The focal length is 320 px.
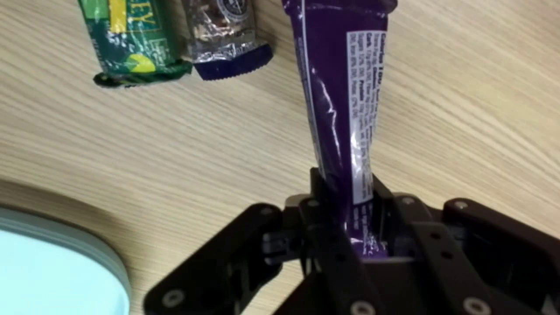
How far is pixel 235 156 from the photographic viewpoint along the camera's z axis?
8.83 inches

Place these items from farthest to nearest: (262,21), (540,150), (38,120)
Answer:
(540,150), (38,120), (262,21)

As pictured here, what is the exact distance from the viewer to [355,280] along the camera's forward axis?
0.080 m

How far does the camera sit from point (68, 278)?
273 millimetres

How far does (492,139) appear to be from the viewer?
0.224m

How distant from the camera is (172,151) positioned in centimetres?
22.0

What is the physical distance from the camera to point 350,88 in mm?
116

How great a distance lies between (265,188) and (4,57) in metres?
0.176

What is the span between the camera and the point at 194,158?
0.734 ft

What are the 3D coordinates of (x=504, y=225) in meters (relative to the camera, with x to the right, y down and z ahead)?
(0.076, 0.023, 0.110)

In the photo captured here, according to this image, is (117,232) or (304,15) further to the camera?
(117,232)

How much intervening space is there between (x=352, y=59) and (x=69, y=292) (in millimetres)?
311

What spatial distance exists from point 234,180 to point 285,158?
41mm

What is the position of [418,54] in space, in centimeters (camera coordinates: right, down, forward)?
(8.1, -6.2, 19.2)

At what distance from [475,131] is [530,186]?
0.247 ft

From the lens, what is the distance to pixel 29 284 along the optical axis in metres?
0.274

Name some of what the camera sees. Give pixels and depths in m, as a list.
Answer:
- green packet (131,39): 0.154 m
- bar (339,96): 0.117 m

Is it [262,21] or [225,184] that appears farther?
[225,184]
